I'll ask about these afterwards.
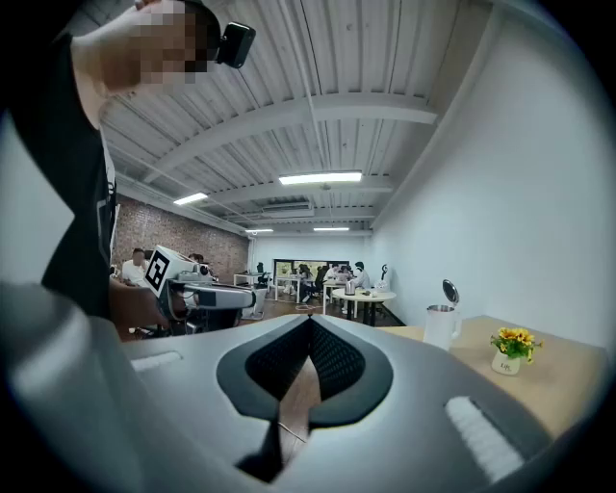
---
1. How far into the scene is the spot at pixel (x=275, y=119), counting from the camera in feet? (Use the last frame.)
~3.9 ft.
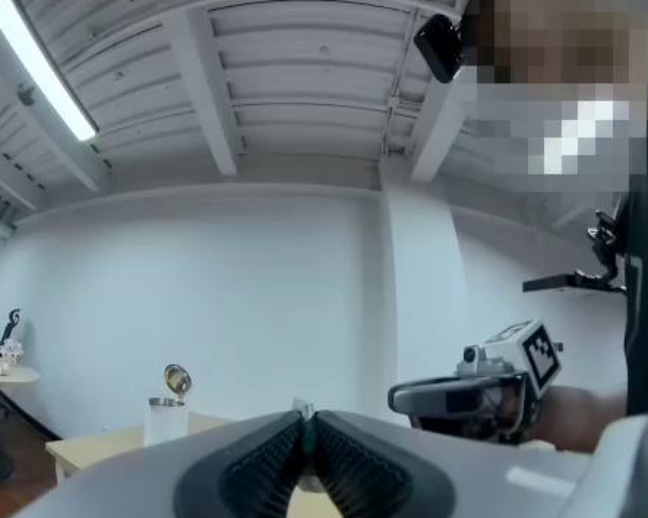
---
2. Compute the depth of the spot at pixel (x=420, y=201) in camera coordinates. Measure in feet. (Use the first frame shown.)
~5.7 ft.
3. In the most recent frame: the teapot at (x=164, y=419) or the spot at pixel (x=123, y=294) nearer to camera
The teapot at (x=164, y=419).
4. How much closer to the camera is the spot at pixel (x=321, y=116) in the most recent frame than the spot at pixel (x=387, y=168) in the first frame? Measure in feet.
2.2 ft.
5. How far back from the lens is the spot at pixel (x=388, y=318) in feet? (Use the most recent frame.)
~4.3 ft.
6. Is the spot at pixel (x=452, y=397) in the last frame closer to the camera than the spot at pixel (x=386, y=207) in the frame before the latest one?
Yep.
